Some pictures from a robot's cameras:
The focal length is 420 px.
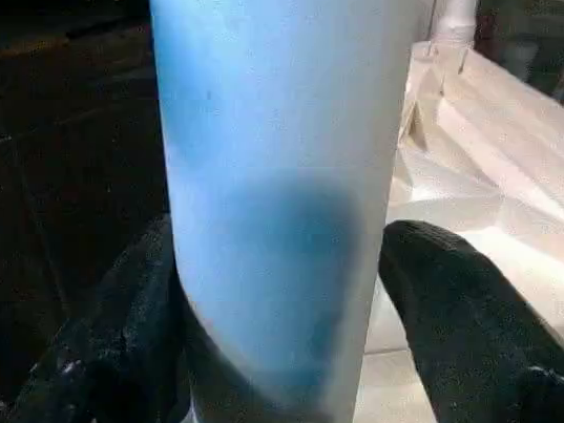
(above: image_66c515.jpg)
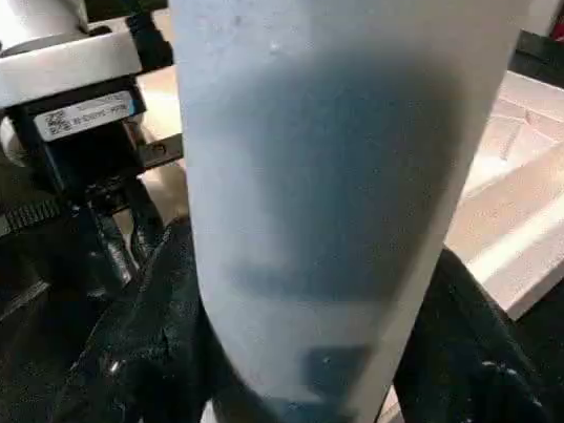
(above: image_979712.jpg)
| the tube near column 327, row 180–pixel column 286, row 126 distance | 0.8 centimetres. |
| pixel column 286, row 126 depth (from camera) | 4.6 centimetres. |
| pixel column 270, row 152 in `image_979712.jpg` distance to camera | 4.9 centimetres. |
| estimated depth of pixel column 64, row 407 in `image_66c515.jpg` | 5.2 centimetres. |
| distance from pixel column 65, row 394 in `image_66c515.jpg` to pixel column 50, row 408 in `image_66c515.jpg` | 0.2 centimetres. |
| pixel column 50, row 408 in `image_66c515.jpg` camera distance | 5.2 centimetres. |
